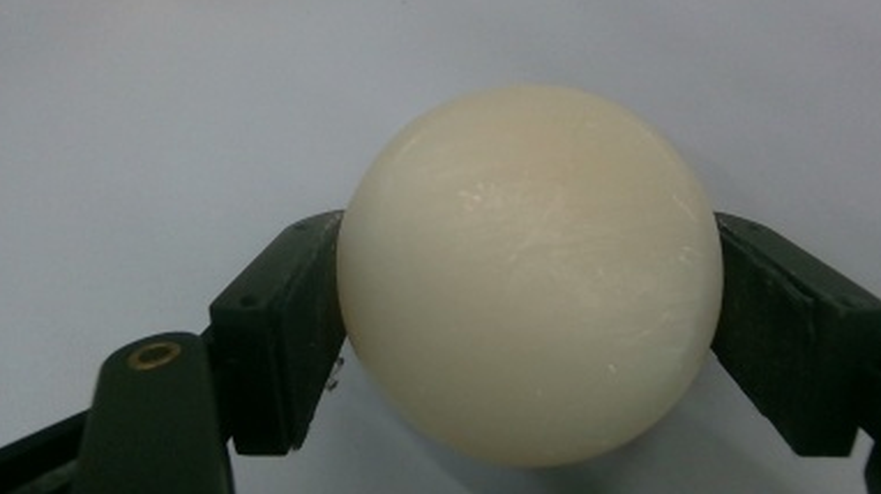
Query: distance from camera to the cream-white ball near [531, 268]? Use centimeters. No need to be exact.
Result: 7 centimeters
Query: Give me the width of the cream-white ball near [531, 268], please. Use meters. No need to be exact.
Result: 0.06 meters
